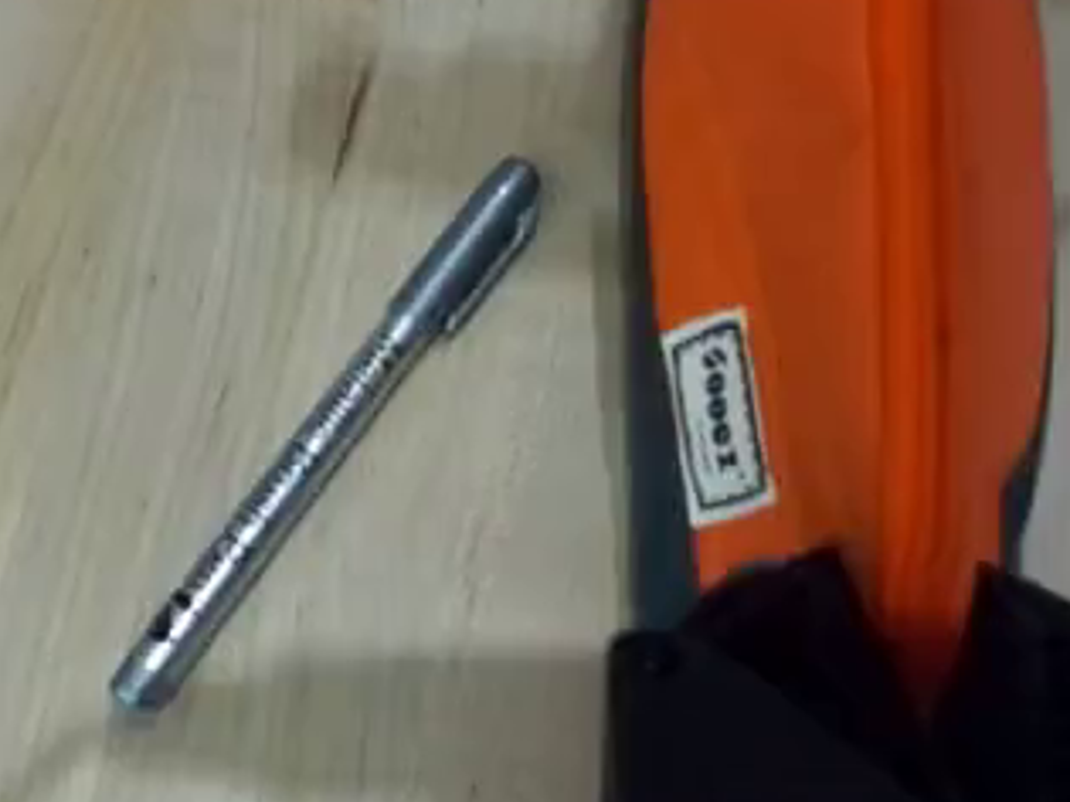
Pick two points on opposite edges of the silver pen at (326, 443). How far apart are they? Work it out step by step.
Real size ~ 14.2 cm
Edges: (124, 708), (535, 171)
Size in the image = sqrt((535 - 124)**2 + (708 - 171)**2) = 676 px
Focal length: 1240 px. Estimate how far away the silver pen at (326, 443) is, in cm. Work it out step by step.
Depth = focal length * real size / size in the image = 1240 * 14.2 / 676 = 26.0 cm
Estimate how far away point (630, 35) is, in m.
0.293
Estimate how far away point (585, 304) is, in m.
0.277
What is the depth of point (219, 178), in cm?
28.2
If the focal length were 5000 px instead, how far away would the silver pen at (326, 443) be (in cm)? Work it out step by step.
Depth = focal length * real size / size in the image = 5000 * 14.2 / 676 = 105.0 cm
